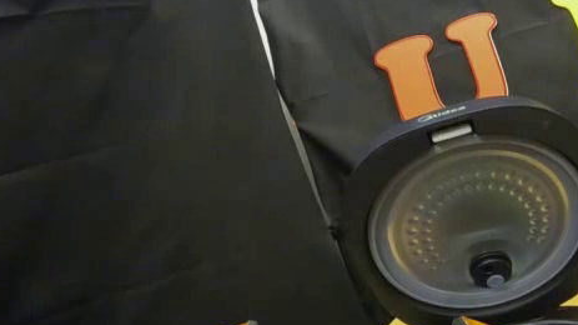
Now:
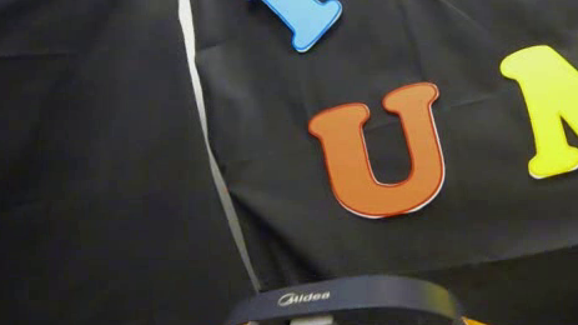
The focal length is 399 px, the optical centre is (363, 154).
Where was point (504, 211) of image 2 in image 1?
[565, 128]
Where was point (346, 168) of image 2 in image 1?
[413, 95]
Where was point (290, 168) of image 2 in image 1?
[359, 99]
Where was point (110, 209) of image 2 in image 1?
[184, 147]
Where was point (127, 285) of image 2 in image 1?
[201, 222]
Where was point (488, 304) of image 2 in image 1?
hidden
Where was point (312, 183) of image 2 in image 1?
[381, 112]
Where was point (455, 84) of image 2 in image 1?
[510, 14]
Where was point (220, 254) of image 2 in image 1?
[291, 191]
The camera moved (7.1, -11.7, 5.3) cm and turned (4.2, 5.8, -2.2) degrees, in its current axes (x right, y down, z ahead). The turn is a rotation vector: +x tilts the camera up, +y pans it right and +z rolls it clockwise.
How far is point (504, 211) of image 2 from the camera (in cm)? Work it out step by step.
In image 1: (565, 128)
Lens distortion: too large to triangulate
Estimated depth ≈ 73.7 cm
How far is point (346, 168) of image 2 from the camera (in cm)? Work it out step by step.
In image 1: (413, 95)
Lens distortion: too large to triangulate
Estimated depth ≈ 90.2 cm
